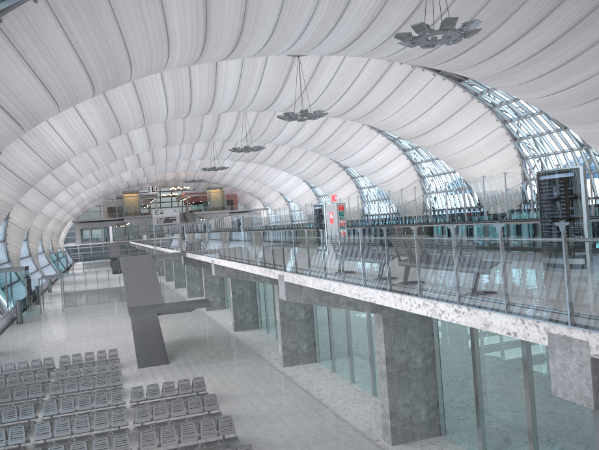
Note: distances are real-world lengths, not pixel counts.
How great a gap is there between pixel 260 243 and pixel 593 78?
30.7 metres

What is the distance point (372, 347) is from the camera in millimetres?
20499

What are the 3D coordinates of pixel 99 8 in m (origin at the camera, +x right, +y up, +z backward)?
(-8.71, 9.42, -24.98)

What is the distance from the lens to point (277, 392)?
70.3ft

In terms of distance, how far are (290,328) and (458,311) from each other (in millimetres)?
18408

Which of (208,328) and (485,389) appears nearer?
(485,389)

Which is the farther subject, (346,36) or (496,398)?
(346,36)

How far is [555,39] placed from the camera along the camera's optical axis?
35.2 metres

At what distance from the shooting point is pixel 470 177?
60230 mm

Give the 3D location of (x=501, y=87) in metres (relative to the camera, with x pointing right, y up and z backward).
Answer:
(14.97, 10.15, -42.77)

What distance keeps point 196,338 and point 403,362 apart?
1922 centimetres

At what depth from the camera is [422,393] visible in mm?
16354

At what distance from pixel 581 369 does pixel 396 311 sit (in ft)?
34.1

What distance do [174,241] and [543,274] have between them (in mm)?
32894

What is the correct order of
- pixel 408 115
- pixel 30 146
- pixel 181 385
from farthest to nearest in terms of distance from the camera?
pixel 408 115 > pixel 30 146 > pixel 181 385

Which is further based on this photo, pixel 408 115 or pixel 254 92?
pixel 408 115

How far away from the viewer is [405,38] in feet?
86.1

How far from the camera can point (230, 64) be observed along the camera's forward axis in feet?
146

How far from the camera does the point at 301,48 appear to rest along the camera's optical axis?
117 feet

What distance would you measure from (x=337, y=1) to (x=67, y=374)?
22428mm

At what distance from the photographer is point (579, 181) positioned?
10145 mm

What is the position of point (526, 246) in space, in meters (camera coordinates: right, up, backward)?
(2.49, -0.23, -6.37)

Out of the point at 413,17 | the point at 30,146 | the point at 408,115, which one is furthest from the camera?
the point at 408,115
